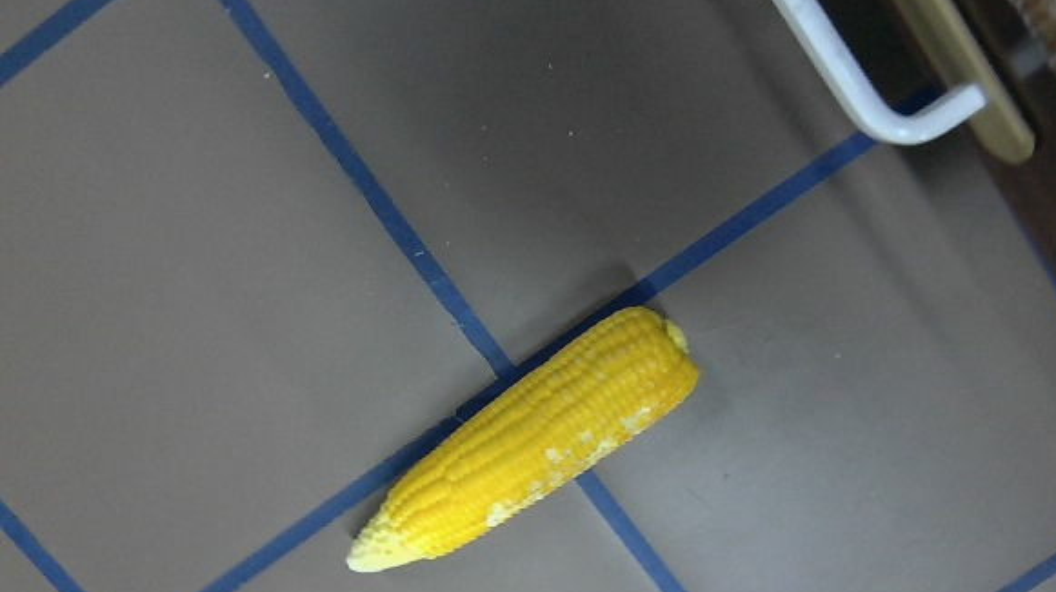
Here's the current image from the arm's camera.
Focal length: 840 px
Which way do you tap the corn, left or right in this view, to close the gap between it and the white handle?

right

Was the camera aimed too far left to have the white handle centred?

yes

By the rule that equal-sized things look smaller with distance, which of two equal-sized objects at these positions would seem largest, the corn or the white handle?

the white handle

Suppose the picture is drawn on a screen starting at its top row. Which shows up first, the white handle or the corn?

the white handle

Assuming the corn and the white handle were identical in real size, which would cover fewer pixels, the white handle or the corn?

the corn

